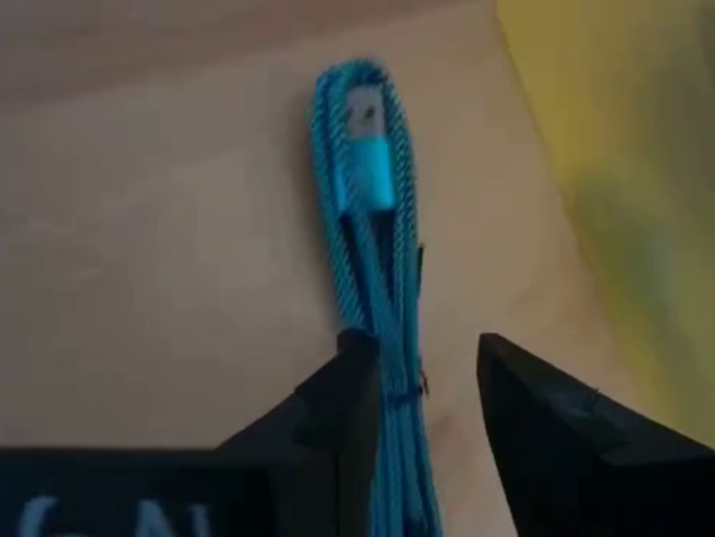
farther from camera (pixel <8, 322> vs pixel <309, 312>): Pixel <309, 312>.
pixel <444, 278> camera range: 6.0 inches.
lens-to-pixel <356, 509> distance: 3.1 inches.
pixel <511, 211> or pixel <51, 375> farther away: Pixel <511, 211>.
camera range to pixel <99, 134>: 4.2 inches.
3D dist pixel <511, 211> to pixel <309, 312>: 3.3 inches.
